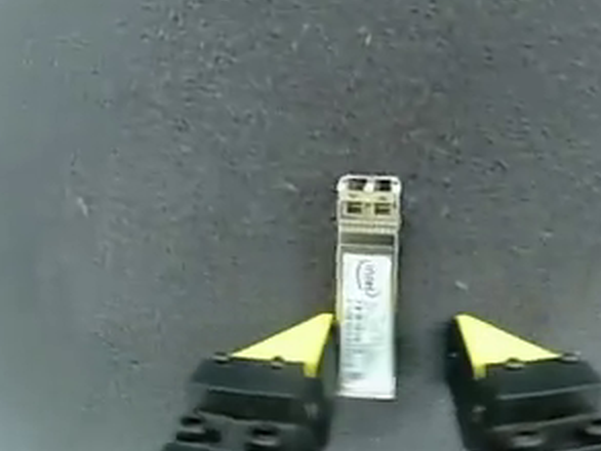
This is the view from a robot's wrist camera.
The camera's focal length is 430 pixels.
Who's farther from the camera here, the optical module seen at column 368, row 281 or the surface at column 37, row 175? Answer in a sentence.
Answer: For the optical module seen at column 368, row 281 versus the surface at column 37, row 175, the deeper object is the surface at column 37, row 175.
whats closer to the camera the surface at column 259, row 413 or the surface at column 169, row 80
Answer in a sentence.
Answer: Between the surface at column 259, row 413 and the surface at column 169, row 80, the one more in the foreground is the surface at column 259, row 413.
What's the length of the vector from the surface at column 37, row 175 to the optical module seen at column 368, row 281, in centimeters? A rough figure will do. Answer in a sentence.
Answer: The actual distance between the surface at column 37, row 175 and the optical module seen at column 368, row 281 is close to 11cm.
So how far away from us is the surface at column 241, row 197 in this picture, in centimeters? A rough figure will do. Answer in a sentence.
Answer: The surface at column 241, row 197 lies at roughly 10cm from the camera.
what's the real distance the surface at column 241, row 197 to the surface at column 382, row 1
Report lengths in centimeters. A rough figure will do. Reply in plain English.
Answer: Straight-line distance, the surface at column 241, row 197 to the surface at column 382, row 1: 6cm.
